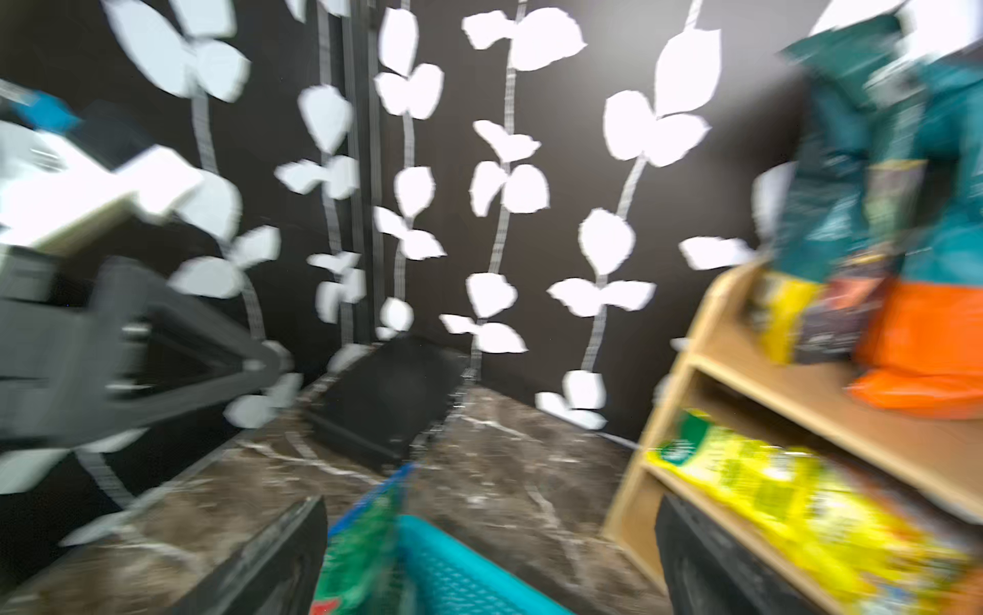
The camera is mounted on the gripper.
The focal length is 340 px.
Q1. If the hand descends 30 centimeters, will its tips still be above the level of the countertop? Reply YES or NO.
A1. YES

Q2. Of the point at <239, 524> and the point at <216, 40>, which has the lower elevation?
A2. the point at <239, 524>

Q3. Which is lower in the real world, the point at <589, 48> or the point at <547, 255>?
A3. the point at <547, 255>

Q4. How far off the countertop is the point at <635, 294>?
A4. 27.4 centimeters

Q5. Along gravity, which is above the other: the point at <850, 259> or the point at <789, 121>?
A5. the point at <789, 121>

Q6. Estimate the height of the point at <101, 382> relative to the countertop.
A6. 40.2 centimeters

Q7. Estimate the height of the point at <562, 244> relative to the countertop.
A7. 32.2 centimeters

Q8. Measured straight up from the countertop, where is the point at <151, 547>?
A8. 0.0 centimeters

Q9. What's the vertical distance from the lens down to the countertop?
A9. 49.4 centimeters

